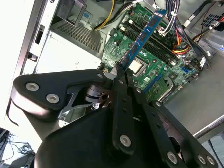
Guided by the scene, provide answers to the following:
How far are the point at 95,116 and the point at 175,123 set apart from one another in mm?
61

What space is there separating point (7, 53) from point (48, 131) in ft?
0.56

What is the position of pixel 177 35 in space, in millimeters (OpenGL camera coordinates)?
(130, 94, -270)

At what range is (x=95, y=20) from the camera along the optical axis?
1.029 ft

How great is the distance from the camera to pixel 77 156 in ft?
0.18

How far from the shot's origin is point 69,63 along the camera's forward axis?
0.21m

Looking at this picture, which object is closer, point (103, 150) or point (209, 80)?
point (103, 150)

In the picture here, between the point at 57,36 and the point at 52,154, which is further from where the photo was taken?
the point at 57,36

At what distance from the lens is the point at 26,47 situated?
180mm

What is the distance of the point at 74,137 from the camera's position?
0.06 meters

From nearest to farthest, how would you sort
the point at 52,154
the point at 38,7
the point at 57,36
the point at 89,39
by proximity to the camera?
1. the point at 52,154
2. the point at 38,7
3. the point at 57,36
4. the point at 89,39

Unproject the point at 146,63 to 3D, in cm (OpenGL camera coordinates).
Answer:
(8.9, 5.1, -35.4)

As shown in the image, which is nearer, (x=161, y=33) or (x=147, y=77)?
(x=161, y=33)

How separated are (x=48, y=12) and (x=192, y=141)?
0.19 metres

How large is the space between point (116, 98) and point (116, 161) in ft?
0.13

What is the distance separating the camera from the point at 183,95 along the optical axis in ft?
1.24

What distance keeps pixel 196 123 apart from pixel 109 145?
31.3 centimetres

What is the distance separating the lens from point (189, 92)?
0.36 metres

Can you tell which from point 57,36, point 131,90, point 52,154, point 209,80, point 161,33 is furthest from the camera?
point 209,80

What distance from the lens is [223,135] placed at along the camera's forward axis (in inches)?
18.89

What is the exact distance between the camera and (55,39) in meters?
0.19

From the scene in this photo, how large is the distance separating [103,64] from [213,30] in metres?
0.24

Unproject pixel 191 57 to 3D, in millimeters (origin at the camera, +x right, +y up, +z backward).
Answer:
(199, 65, -342)
